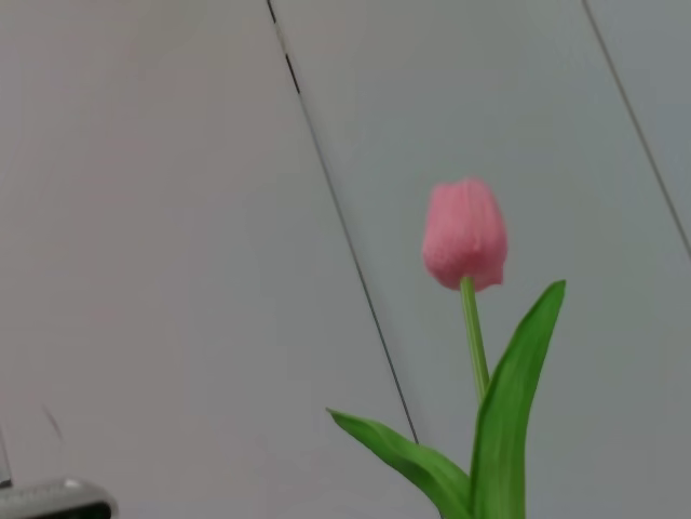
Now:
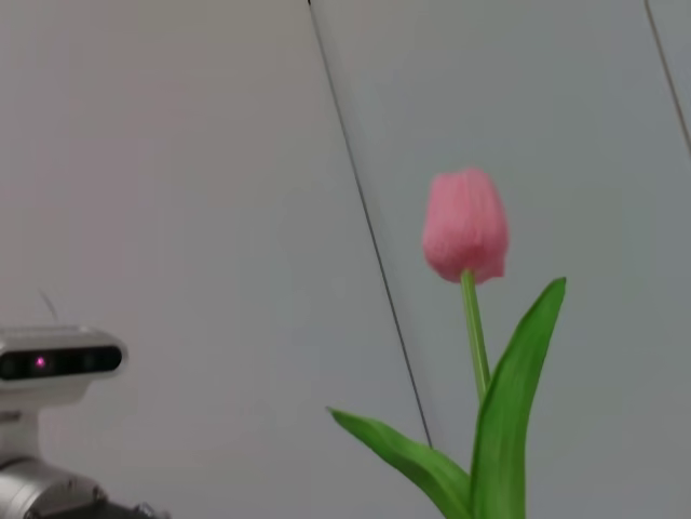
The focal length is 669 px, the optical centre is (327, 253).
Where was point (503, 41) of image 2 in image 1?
[494, 141]
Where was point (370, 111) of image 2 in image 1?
[369, 208]
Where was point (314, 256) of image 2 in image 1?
[321, 356]
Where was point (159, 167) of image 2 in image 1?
[161, 277]
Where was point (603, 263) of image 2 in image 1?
[613, 359]
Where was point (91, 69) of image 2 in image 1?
[92, 186]
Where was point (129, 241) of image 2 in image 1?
[133, 354]
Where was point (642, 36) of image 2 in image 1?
[631, 135]
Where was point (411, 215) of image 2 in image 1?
[416, 310]
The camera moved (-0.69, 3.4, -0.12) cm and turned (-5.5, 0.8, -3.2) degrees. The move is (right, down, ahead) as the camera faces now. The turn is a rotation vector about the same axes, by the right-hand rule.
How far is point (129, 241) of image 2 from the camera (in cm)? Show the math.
Match in image 1: (133, 354)
Lens distortion: small
Without the rotation = (133, 354) rotated by (5.5, -0.8, 3.2) degrees = (121, 278)
Disparity in y = 278 − 241 = 37 px
Pixels from centre = 278 − 253 = 25 px
Depth = (focal length × move down − pixels from centre × move ahead) / disparity = (669 × 3.4 − 25 × (-0.12)) / 37 = (2274.6 − (-3)) / 37 = 2277.6 / 37 = 61.6 cm
